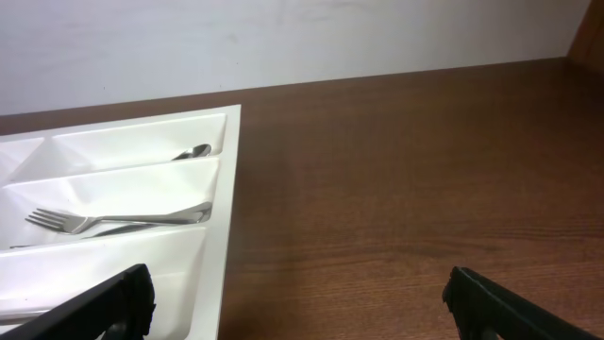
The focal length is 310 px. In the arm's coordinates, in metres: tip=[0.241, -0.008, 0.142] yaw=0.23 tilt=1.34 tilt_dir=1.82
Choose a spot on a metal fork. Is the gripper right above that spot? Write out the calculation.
Metal fork: pixel (66, 223)
Spot straight below the gripper: below the picture
Gap right in the picture ~ -0.277 m
Gap up in the picture ~ 0.178 m
Picture right, in the arm's axes = (cos(yaw), sin(yaw)) = (cos(0.23), sin(0.23)) = (0.974, 0.228)
Picture up, in the arm's axes = (-sin(yaw), cos(yaw)) = (-0.228, 0.974)
Move = gap right * picture right + gap up * picture up = -0.277 * (0.974, 0.228) + 0.178 * (-0.228, 0.974) = (-0.310, 0.110) m
Target = tip + move = (0.241, -0.008) + (-0.310, 0.110) = (-0.069, 0.102) m
Distance to move = sqrt((-0.310)**2 + 0.110**2) = 0.329 m
Lined up (within 0.02 m)? 0.329 >= 0.02, so no
